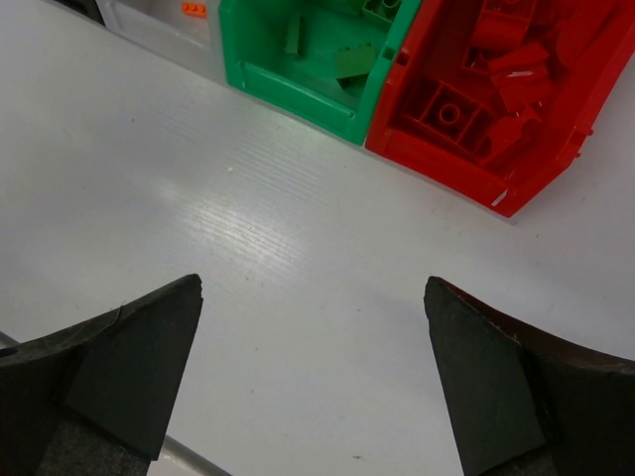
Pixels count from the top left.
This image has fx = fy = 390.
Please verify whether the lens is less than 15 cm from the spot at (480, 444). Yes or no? yes
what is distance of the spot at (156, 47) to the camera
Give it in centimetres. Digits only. 32.1
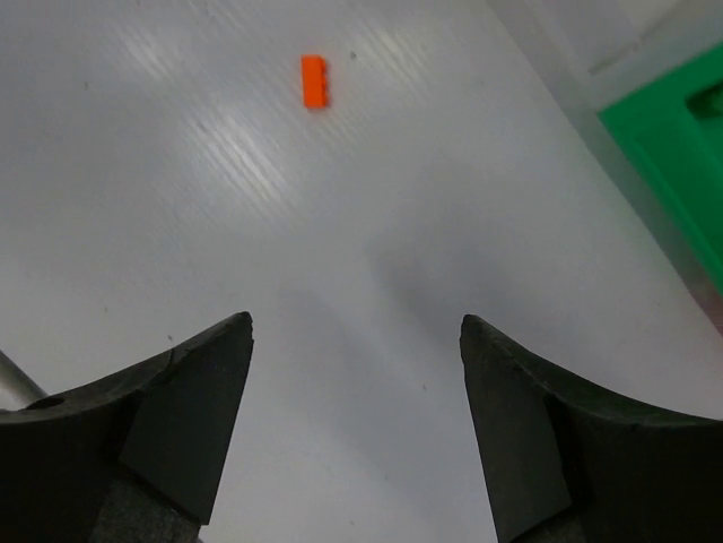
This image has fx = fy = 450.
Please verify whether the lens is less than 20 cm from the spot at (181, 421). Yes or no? yes
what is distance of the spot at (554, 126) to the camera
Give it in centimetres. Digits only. 22.0
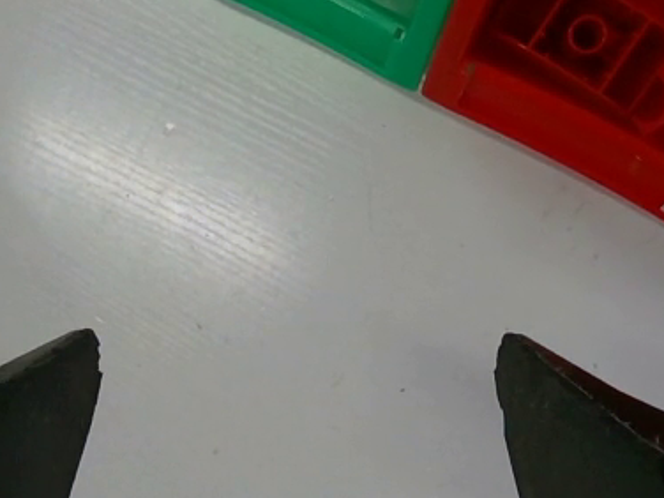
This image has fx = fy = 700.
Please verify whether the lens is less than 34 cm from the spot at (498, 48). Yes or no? yes
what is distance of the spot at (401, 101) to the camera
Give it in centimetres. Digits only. 31.2
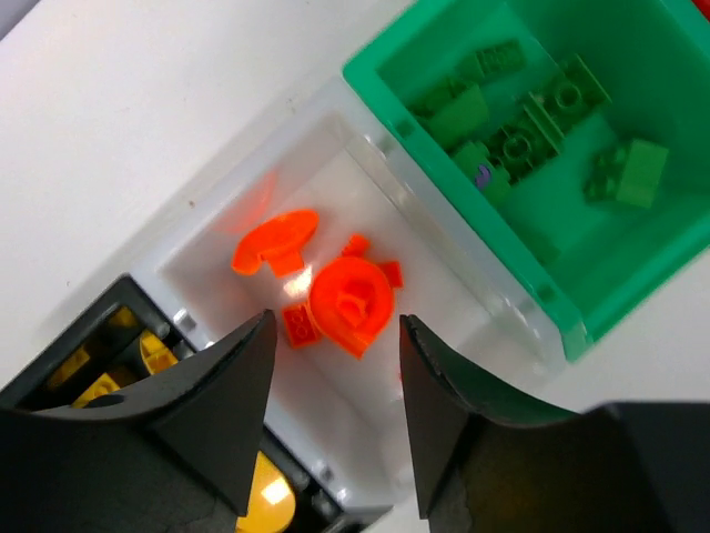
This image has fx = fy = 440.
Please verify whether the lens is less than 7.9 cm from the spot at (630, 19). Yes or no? no
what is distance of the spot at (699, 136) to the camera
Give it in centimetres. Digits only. 19.8
